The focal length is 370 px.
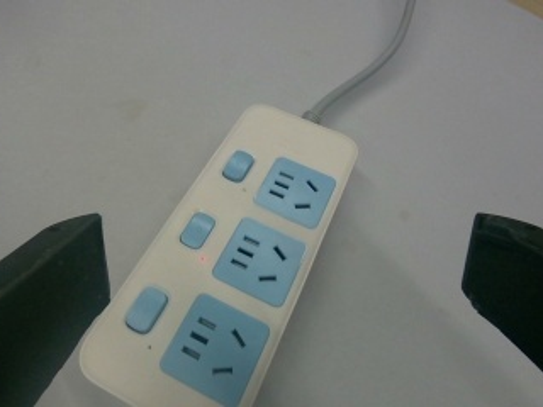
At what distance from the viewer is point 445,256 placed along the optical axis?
0.692 feet

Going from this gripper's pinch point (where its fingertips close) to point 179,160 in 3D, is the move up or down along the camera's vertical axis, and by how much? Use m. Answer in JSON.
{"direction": "up", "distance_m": 0.033}

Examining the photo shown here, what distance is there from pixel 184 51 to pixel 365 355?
0.241 metres

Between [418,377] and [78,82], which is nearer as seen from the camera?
[418,377]

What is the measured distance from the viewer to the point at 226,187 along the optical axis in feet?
0.607

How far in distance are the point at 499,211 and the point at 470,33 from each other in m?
0.182

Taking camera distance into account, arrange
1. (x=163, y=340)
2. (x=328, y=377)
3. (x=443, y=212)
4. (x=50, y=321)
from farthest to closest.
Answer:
(x=443, y=212) → (x=328, y=377) → (x=163, y=340) → (x=50, y=321)

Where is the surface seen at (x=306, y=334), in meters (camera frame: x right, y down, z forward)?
(0.017, 0.064, 0.181)

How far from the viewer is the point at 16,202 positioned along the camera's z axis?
0.199 metres

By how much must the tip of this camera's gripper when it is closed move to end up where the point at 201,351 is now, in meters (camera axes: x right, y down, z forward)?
(-0.031, 0.052, 0.032)

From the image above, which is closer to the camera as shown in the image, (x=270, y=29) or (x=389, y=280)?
(x=389, y=280)

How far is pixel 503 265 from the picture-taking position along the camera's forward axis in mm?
81

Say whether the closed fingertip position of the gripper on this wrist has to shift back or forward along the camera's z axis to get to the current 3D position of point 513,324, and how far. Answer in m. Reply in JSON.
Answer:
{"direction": "back", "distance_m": 0.032}

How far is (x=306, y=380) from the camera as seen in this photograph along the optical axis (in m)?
0.170

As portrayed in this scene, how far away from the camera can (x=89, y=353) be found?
0.139 m

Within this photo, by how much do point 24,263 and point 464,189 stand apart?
0.787 ft

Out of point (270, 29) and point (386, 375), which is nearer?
point (386, 375)

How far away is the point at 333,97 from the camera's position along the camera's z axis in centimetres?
24.7

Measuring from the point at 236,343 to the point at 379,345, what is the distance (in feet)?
0.249

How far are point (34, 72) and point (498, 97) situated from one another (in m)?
0.341

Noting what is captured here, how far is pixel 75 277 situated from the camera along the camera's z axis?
7.5cm

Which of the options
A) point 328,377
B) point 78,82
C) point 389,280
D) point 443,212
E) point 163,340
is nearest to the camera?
point 163,340

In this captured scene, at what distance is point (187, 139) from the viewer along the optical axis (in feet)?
0.770

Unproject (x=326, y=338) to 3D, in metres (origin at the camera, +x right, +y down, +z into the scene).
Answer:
(0.027, 0.066, 0.181)

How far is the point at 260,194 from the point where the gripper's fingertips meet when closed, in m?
0.073

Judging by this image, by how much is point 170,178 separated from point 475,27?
298 millimetres

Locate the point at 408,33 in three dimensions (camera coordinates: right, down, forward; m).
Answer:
(0.115, -0.145, 0.317)
